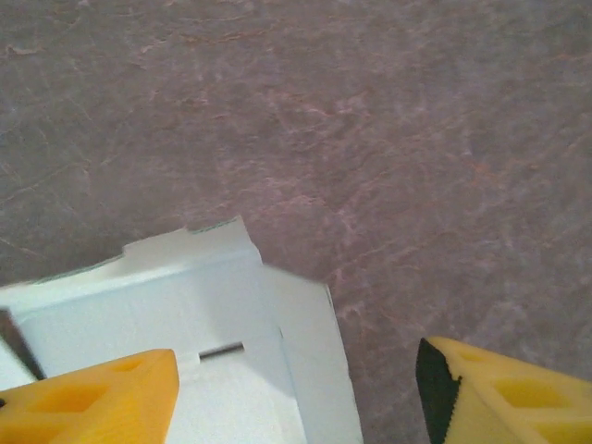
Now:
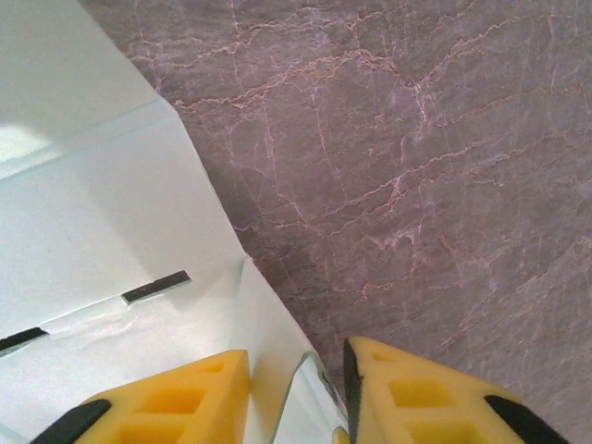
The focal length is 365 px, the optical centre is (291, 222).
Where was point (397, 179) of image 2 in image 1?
[338, 270]
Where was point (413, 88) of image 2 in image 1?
[338, 213]
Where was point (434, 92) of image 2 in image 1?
[353, 214]
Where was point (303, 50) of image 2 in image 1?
[267, 200]
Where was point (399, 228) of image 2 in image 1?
[346, 304]
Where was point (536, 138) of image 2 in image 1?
[434, 234]
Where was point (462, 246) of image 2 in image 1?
[399, 314]
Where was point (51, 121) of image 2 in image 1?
[126, 253]
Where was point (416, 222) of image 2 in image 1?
[359, 299]
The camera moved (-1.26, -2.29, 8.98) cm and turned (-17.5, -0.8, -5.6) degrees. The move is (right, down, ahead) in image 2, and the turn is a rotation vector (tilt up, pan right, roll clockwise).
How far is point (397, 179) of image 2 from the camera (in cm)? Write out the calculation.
Match in image 1: (338, 270)
Lens distortion: small
Without the rotation = (338, 270) rotated by (17.5, 0.8, 5.6) degrees = (344, 162)
Parallax in x = 344 - 397 = -53 px
Pixels from centre = 344 - 291 = 53 px
Depth = (focal length * move right - pixels from centre * move ahead) / parallax = (365 * (-1.26) - 53 * 8.98) / (-53) = (-459.9 - 475.94) / (-53) = -935.84 / (-53) = 17.7 cm
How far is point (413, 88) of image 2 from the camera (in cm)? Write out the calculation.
Match in image 1: (338, 213)
Lens distortion: small
Without the rotation = (338, 213) rotated by (17.5, 0.8, 5.6) degrees = (352, 102)
Parallax in x = 352 - 413 = -61 px
Pixels from centre = 352 - 291 = 61 px
Depth = (focal length * move right - pixels from centre * move ahead) / parallax = (365 * (-1.26) - 61 * 8.98) / (-61) = (-459.9 - 547.78) / (-61) = -1007.68 / (-61) = 16.5 cm
